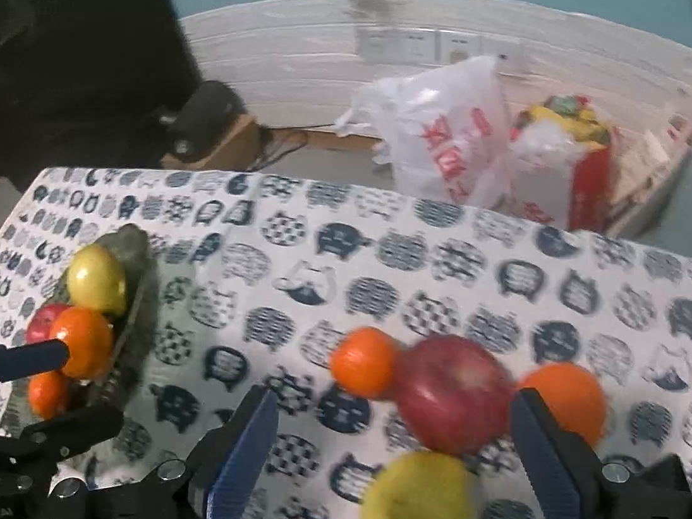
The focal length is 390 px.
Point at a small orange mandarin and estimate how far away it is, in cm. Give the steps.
Pixel: (364, 361)
Edges: (352, 394), (375, 328)
Apparent span = √((375 − 352)² + (394 − 328)²) = 70 px
Actual span ≈ 4.5 cm
Distance from the camera = focal length × actual span ÷ apparent span = 390 × 4.5 ÷ 70 = 25.1 cm
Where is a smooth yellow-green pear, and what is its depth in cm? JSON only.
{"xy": [418, 512], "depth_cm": 17.7}
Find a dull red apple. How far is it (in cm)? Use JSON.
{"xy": [451, 392], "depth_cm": 20.6}
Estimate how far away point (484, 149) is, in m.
0.68
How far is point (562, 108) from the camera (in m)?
0.58
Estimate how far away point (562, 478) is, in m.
0.07
